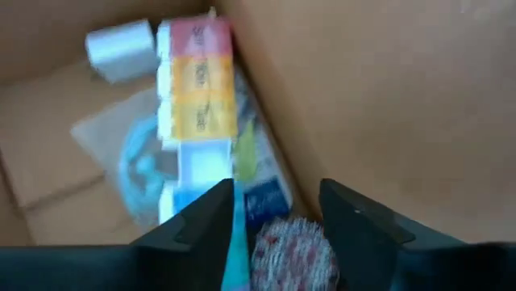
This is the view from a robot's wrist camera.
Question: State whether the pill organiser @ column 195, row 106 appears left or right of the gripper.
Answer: left

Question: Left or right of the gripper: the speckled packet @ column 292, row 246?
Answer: right

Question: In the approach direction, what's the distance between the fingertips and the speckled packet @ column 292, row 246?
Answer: approximately 0.042m

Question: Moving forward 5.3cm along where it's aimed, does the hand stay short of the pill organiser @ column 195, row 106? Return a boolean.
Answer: true

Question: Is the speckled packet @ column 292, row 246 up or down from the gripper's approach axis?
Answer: down

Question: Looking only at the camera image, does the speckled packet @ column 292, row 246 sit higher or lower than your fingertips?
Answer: lower

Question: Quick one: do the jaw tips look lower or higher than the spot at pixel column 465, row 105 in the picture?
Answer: lower

